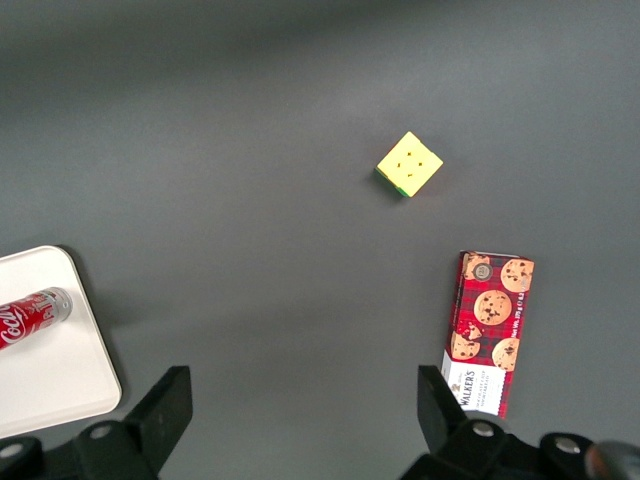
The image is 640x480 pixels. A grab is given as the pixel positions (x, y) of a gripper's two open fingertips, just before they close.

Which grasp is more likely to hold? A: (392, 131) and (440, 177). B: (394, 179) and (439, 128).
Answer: A

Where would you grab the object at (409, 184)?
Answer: [[383, 145], [427, 187]]

